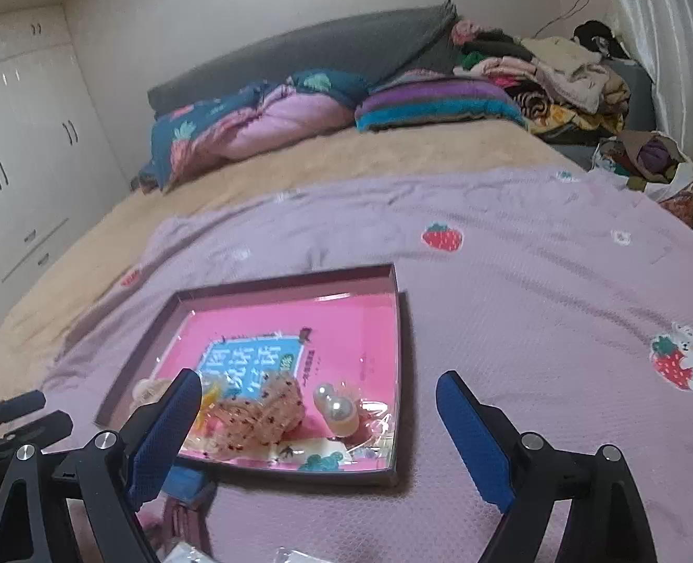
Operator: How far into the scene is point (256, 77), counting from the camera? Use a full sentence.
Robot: In this image, the depth of point (256, 77) is roughly 168.7 centimeters.
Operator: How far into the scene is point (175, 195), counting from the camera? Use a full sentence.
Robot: In this image, the depth of point (175, 195) is roughly 111.0 centimeters.
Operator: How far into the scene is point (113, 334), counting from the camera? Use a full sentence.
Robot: In this image, the depth of point (113, 334) is roughly 40.6 centimeters.
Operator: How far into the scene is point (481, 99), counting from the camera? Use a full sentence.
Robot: In this image, the depth of point (481, 99) is roughly 93.9 centimeters.
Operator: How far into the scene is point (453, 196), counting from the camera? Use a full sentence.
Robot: In this image, the depth of point (453, 196) is roughly 51.9 centimeters.
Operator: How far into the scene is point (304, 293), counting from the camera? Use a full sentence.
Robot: In this image, the depth of point (304, 293) is roughly 38.2 centimeters.
